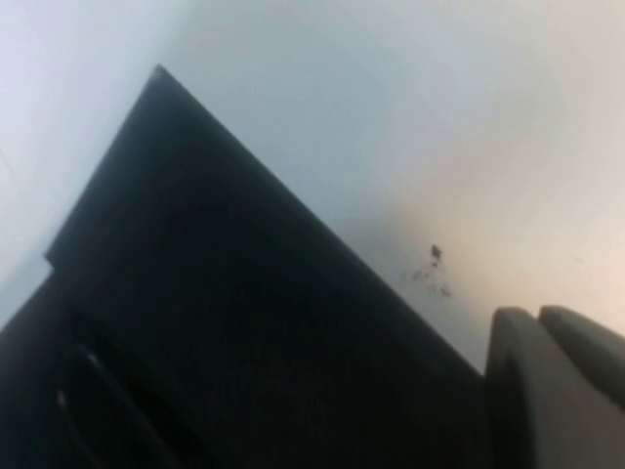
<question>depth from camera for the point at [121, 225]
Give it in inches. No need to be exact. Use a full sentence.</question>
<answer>The camera is separated from the point at [121, 225] by 7 in.</answer>
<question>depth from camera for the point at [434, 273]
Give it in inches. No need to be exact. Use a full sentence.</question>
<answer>The camera is separated from the point at [434, 273] by 7 in.</answer>
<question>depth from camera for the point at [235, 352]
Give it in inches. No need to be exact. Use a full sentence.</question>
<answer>The camera is separated from the point at [235, 352] by 7 in.</answer>
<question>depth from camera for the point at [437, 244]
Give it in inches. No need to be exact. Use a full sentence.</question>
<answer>The camera is separated from the point at [437, 244] by 7 in.</answer>
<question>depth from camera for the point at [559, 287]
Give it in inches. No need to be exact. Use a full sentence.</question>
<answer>The camera is separated from the point at [559, 287] by 7 in.</answer>
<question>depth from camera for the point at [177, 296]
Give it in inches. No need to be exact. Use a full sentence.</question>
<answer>The camera is separated from the point at [177, 296] by 7 in.</answer>
